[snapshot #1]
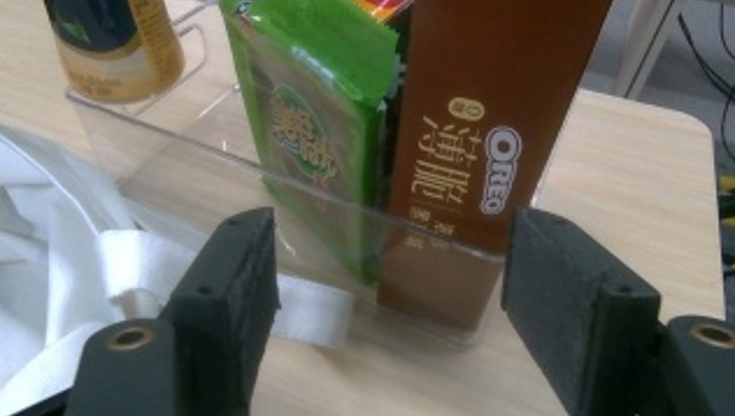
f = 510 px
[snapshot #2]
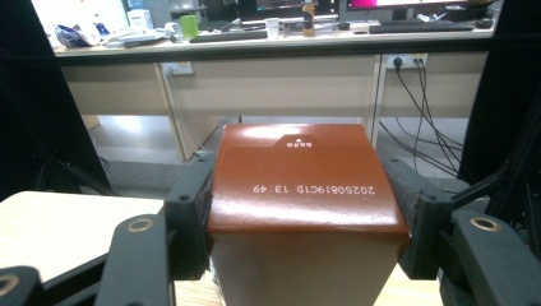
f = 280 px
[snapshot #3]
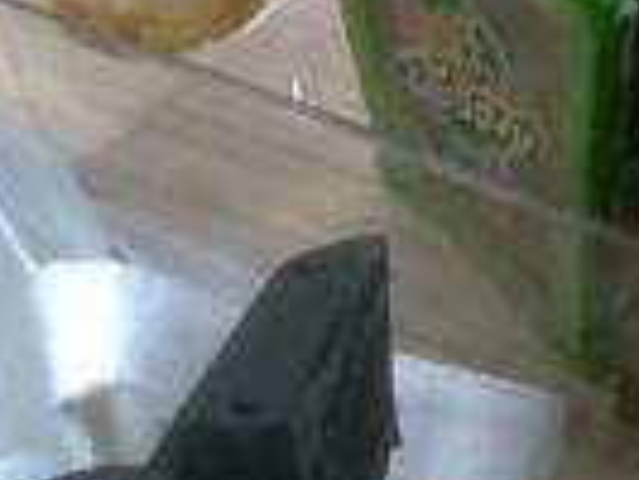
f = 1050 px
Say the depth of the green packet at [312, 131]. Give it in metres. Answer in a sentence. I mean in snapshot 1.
From where the picture was taken, the green packet at [312, 131] is about 0.232 metres away.

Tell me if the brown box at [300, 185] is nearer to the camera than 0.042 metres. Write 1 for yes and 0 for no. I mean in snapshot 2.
0

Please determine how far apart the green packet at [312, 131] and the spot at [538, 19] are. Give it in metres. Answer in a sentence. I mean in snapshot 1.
The 3D distance between the green packet at [312, 131] and the spot at [538, 19] comes to 0.116 metres.

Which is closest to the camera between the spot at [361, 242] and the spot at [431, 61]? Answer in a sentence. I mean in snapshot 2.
Of the spot at [361, 242] and the spot at [431, 61], the one in front from the camera's view is the spot at [361, 242].

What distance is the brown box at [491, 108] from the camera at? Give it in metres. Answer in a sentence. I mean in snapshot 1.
Seen from the camera, the brown box at [491, 108] lies at a depth of 0.165 metres.

